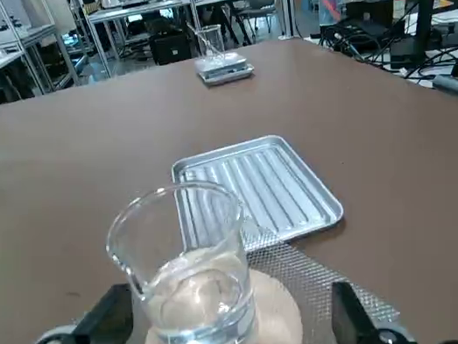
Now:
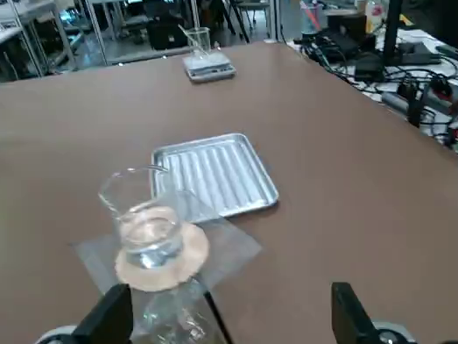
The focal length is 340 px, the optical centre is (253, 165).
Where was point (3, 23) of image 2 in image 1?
[4, 48]
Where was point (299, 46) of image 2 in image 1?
[319, 40]
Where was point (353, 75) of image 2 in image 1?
[389, 62]
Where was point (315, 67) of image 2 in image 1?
[343, 58]
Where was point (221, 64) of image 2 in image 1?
[238, 63]
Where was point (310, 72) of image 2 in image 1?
[339, 64]
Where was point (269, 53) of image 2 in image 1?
[286, 50]
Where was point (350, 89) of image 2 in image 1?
[393, 77]
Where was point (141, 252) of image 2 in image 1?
[189, 336]
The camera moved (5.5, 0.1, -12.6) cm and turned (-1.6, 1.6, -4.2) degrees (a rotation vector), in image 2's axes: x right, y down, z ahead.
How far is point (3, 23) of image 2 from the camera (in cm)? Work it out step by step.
Match in image 1: (4, 48)
Lens distortion: small
Corrected for the turn = (4, 48) rotated by (1.6, -1.6, 4.2) degrees = (-4, 16)
Shift in x = -4 - 3 = -7 px, too small to triangulate
Depth by eye ~ 254.8 cm
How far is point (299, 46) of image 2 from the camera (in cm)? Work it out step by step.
Match in image 1: (319, 40)
Lens distortion: small
Corrected for the turn = (319, 40) rotated by (1.6, -1.6, 4.2) degrees = (319, 35)
Shift in x = 319 - 299 = 20 px
Pixels from centre = 319 - 253 = 66 px
Depth = (focal length * move right - pixels from centre * move ahead) / shift = (340 * 5.5 - 66 * (-12.6)) / 20 = (1870 - (-831.6)) / 20 = 2701.6 / 20 = 135.1 cm
